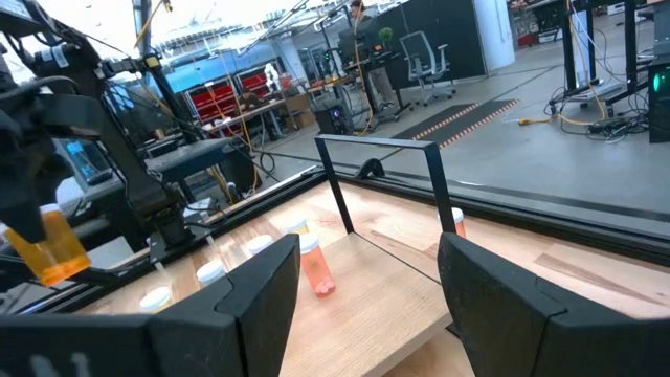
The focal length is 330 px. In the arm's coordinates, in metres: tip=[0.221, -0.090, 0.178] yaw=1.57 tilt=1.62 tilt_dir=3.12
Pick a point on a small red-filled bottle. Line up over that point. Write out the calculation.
Small red-filled bottle: at (312, 261)
Spot straight below the gripper: below the image
Offset right in the image ≈ -0.071 m
Offset up in the image ≈ 0.209 m
Image right, in the arm's axes = (cos(yaw), sin(yaw)) = (cos(1.57), sin(1.57)) = (0.001, 1.000)
Image up, in the arm's axes = (-sin(yaw), cos(yaw)) = (-1.000, 0.001)
Move = offset right × image right + offset up × image up = -0.071 × (0.001, 1.000) + 0.209 × (-1.000, 0.001) = (-0.209, -0.071) m
Target = tip + move = (0.221, -0.090) + (-0.209, -0.071) = (0.012, -0.161) m
Distance to move = √((-0.209)² + (-0.071)²) = 0.221 m
Lined up to begin with (within 0.02 m)? 0.221 ≥ 0.02, so no
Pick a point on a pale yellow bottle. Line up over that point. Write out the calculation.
Pale yellow bottle: at (54, 257)
Spot straight below the gripper: below the image
Offset right in the image ≈ -0.309 m
Offset up in the image ≈ 0.193 m
Image right, in the arm's axes = (cos(yaw), sin(yaw)) = (cos(1.57), sin(1.57)) = (0.001, 1.000)
Image up, in the arm's axes = (-sin(yaw), cos(yaw)) = (-1.000, 0.001)
Move = offset right × image right + offset up × image up = -0.309 × (0.001, 1.000) + 0.193 × (-1.000, 0.001) = (-0.193, -0.309) m
Target = tip + move = (0.221, -0.090) + (-0.193, -0.309) = (0.028, -0.399) m
Distance to move = √((-0.193)² + (-0.309)²) = 0.364 m
Lined up to begin with (within 0.02 m)? 0.364 ≥ 0.02, so no
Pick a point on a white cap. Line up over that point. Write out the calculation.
White cap: at (157, 297)
Spot straight below the gripper: below the image
Offset right in the image ≈ -0.244 m
Offset up in the image ≈ 0.205 m
Image right, in the arm's axes = (cos(yaw), sin(yaw)) = (cos(1.57), sin(1.57)) = (0.001, 1.000)
Image up, in the arm's axes = (-sin(yaw), cos(yaw)) = (-1.000, 0.001)
Move = offset right × image right + offset up × image up = -0.244 × (0.001, 1.000) + 0.205 × (-1.000, 0.001) = (-0.205, -0.244) m
Target = tip + move = (0.221, -0.090) + (-0.205, -0.244) = (0.016, -0.334) m
Distance to move = √((-0.205)² + (-0.244)²) = 0.319 m
Lined up to begin with (within 0.02 m)? 0.319 ≥ 0.02, so no
